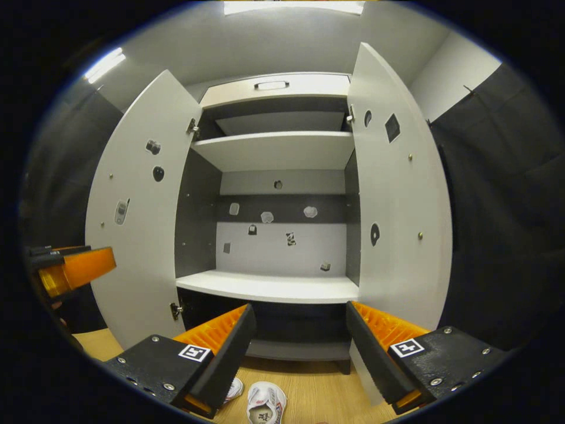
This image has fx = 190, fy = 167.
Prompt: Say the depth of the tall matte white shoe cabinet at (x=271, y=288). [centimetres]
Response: 46.2

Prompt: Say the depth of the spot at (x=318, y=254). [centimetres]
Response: 66.0

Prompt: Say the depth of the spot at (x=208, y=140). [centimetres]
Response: 50.8

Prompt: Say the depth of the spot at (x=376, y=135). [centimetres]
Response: 27.2

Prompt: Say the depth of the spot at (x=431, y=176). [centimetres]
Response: 13.6

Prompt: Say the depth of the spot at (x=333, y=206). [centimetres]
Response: 68.5

